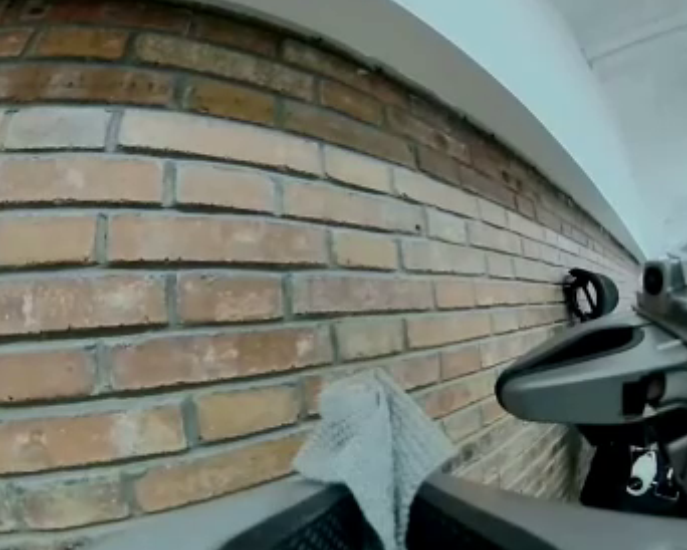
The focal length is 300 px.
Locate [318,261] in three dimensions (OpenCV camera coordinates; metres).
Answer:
(-0.030, -0.016, 0.367)

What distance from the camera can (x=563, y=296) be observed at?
81.7 centimetres

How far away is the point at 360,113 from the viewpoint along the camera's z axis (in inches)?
17.73

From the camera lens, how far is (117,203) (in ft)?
0.855

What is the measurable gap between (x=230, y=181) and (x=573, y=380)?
1.153 feet

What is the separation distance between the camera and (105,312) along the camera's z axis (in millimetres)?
239

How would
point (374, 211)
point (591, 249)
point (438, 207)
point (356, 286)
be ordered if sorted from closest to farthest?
point (356, 286)
point (374, 211)
point (438, 207)
point (591, 249)

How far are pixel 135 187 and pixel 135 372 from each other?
17.8 cm

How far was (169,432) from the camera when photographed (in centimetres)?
24.4

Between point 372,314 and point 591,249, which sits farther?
point 591,249

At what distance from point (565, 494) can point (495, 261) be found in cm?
93.4

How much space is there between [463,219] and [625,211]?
1.408 m

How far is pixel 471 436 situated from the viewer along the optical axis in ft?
1.549

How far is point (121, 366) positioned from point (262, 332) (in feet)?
0.464

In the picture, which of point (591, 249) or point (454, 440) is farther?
point (591, 249)

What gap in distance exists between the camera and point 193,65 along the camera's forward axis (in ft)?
1.053

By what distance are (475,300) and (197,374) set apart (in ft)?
1.549

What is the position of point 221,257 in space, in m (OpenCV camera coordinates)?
(-0.126, -0.020, 0.307)

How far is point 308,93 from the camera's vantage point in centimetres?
40.3

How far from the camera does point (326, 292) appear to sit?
14.44 inches

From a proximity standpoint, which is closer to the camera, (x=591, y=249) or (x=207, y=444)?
(x=207, y=444)

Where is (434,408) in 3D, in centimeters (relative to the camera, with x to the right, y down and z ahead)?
(14.4, 21.0, 43.3)

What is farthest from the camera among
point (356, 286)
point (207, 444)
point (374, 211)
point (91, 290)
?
point (374, 211)
